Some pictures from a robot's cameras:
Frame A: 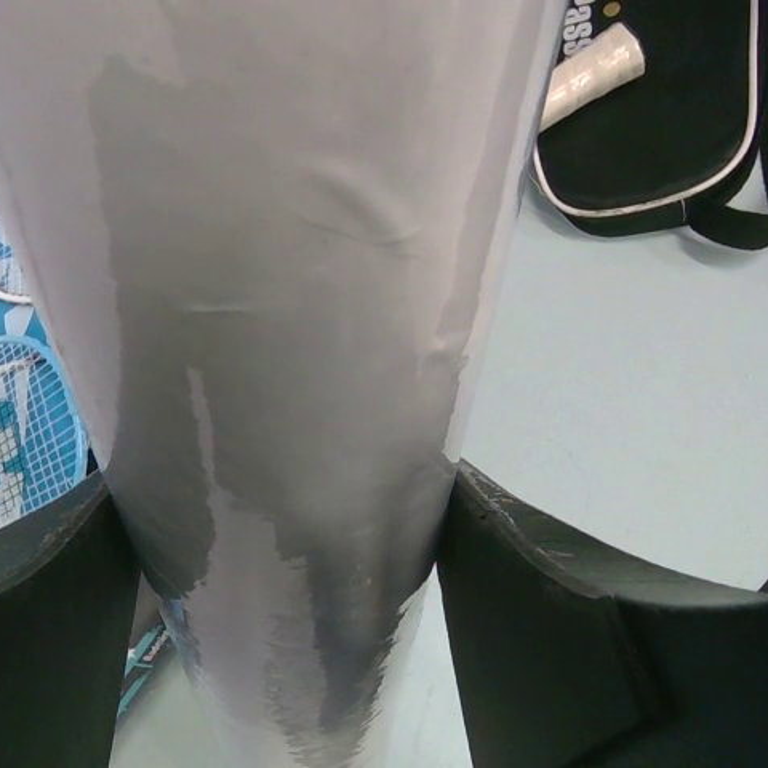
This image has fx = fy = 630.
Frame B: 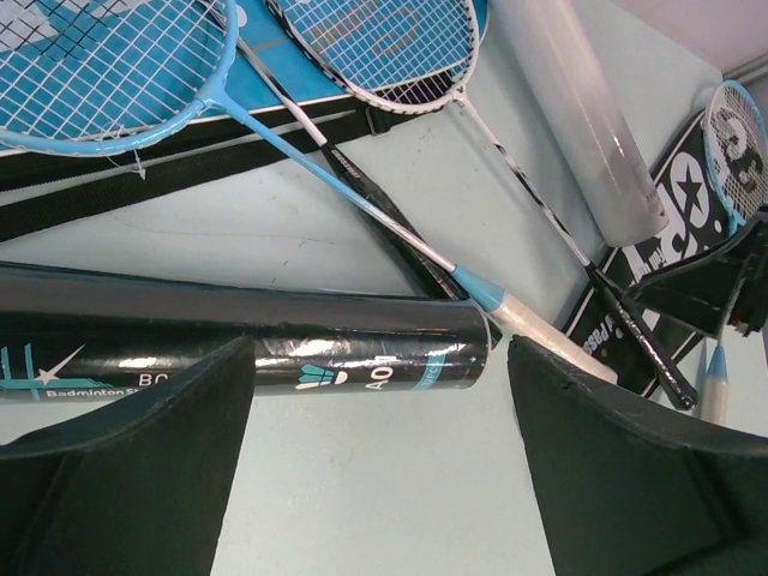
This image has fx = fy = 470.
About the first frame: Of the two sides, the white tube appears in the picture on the left.
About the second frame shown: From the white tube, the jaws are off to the left as seen in the photo.
